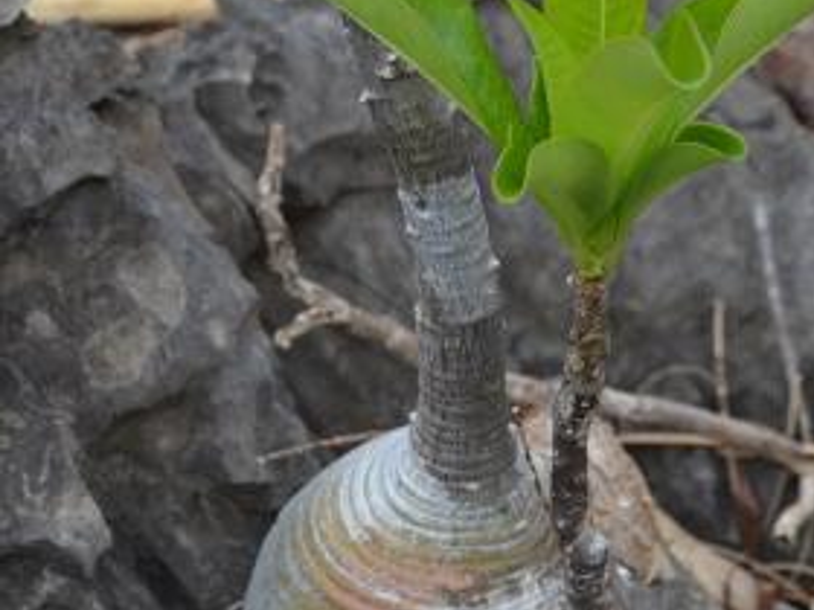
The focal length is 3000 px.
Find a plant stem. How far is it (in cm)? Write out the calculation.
Position in the image: (577, 405)
Endpoints: (565, 547), (591, 277)
Apparent size = sqrt((591 - 565)**2 + (547 - 277)**2) = 271 px
Physical size ~ 8.7 cm
Distance from the camera = focal length * physical size / apparent size = 3000 * 8.7 / 271 = 96.3 cm
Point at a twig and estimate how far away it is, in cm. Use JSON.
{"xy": [542, 393], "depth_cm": 124.1}
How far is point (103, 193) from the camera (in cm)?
116.1
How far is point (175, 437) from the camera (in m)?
1.157
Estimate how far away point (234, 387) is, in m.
1.170
